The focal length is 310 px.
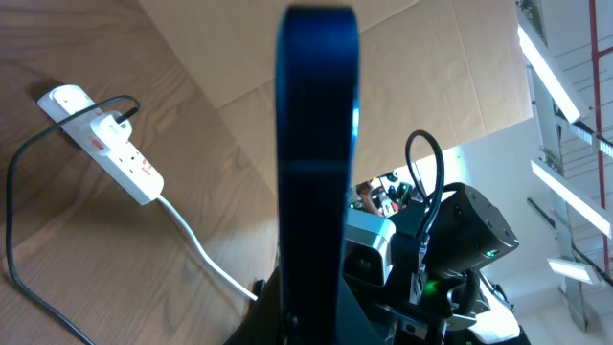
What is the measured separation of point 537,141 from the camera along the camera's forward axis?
3.915 meters

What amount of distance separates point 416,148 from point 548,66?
10.642 feet

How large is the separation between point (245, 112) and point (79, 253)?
585mm

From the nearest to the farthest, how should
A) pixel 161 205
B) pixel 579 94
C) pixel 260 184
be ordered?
pixel 161 205, pixel 260 184, pixel 579 94

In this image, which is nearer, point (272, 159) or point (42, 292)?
point (42, 292)

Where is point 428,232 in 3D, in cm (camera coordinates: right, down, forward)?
(9.9, 4.9, 25.6)

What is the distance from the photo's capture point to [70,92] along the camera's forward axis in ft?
1.437

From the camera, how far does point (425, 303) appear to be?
0.834ft

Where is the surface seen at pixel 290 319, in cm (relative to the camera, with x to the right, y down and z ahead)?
(-0.4, 3.1, 6.5)

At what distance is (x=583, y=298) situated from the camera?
4.423 m

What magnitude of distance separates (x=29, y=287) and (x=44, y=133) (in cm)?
19.9

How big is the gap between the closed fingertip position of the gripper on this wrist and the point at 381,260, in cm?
9.6

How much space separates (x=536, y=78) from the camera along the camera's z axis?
3.582 meters

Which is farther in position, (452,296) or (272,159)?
(272,159)

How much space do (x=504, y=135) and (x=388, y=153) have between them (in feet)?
12.368

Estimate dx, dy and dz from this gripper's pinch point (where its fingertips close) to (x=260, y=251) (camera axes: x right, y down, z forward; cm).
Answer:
(-12.6, 17.2, 72.0)

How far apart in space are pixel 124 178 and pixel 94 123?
0.097 meters

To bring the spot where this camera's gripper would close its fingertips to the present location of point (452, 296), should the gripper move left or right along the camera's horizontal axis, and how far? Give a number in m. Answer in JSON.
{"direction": "right", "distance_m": 0.122}

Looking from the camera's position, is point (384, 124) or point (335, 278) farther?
point (384, 124)

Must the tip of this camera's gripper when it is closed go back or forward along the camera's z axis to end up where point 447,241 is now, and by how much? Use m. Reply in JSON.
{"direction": "forward", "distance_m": 0.148}

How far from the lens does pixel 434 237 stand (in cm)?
25.2

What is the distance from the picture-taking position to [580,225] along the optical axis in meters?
4.149

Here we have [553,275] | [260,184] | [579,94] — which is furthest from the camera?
[553,275]

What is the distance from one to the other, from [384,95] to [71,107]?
0.676m

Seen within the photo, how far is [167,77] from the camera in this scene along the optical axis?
0.734 meters

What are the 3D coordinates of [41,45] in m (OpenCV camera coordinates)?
(-0.402, -0.192, 0.463)

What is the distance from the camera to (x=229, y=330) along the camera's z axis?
1.943ft
